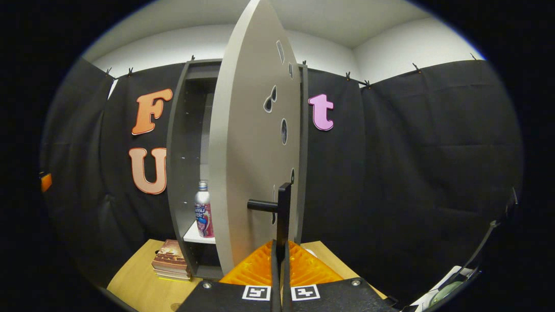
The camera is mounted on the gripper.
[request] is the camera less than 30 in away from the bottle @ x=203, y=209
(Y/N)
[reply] Y
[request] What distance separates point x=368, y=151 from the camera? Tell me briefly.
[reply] I'd estimate 44.8 in.
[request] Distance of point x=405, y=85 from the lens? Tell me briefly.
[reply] Estimated at 31.6 in.
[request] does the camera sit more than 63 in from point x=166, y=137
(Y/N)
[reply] N
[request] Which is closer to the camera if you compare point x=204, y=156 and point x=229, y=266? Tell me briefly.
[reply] Going with point x=229, y=266.
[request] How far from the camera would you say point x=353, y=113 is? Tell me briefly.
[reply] 45.4 in from the camera.
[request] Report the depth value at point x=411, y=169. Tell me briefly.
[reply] 30.3 in or so.
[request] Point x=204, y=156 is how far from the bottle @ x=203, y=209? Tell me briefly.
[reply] Roughly 13.1 in in a straight line.
